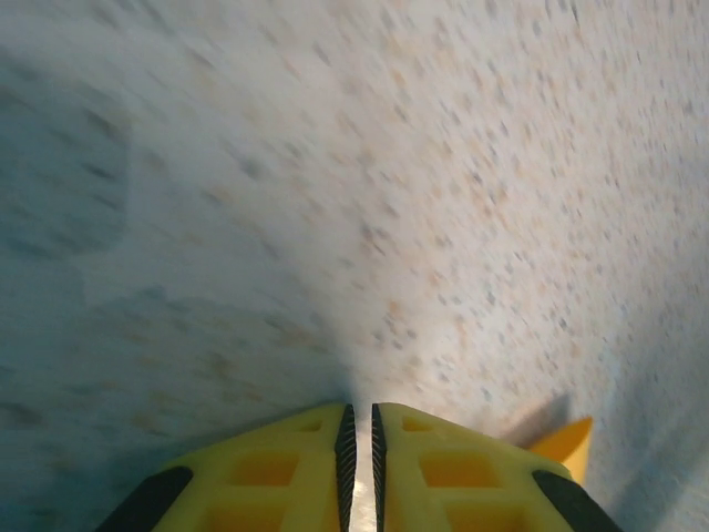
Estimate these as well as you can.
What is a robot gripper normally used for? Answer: It is normally used for grasping, holding and moving objects.
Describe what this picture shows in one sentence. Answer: A yellow two-fingered gripper with black ridged inner edges is held over a pale speckled surface, with part of an orange-yellow object poking out behind its right finger.
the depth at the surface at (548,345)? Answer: Approx. 5.6 inches.
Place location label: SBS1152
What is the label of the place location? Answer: The place location label is SBS1152.
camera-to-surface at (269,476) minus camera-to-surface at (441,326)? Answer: Approx. -1.5 inches.
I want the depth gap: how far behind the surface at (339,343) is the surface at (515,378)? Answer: Approx. 1.7 inches.
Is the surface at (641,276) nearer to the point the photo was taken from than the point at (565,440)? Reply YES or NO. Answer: NO.
